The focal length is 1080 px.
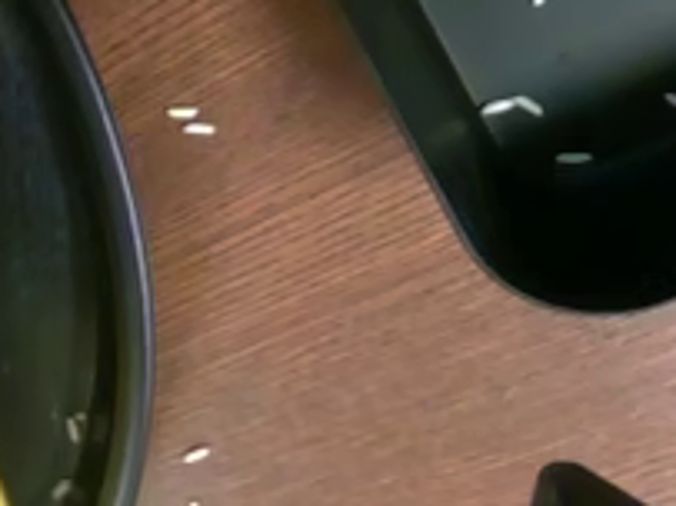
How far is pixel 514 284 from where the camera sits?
214 millimetres

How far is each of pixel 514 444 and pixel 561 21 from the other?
100 mm

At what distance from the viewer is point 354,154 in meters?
0.240

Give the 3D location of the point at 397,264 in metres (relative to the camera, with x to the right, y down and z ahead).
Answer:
(0.012, 0.002, 0.252)

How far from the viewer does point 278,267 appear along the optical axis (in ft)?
0.830

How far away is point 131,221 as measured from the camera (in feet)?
0.747

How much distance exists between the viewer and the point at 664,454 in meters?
0.270

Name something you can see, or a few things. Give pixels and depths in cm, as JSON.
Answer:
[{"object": "flat black tray", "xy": [601, 151], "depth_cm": 23.7}, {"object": "wooden table", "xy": [367, 384], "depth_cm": 26.5}]

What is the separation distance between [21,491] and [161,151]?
3.92 inches

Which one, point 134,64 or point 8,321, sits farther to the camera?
point 8,321

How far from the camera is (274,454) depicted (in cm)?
27.5

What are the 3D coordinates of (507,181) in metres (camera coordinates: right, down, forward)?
(0.033, -0.015, 0.236)

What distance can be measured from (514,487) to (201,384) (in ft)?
0.250

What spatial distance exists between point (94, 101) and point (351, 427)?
0.104m

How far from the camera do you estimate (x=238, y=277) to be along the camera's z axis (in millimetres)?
254

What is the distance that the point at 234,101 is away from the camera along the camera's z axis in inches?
9.28
